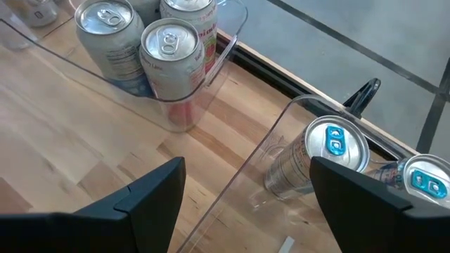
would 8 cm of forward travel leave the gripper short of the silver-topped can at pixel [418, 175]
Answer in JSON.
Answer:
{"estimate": false}
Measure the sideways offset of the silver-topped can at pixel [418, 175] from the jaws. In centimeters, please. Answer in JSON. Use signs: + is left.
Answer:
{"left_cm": -13.5}
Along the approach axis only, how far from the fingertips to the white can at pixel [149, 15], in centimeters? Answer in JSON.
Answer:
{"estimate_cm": 19.3}
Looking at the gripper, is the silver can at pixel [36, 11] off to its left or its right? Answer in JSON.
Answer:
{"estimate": "left"}
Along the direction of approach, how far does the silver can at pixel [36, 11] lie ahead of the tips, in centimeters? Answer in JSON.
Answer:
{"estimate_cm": 28.5}
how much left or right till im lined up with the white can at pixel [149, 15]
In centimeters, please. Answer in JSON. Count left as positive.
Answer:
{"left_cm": 10.3}
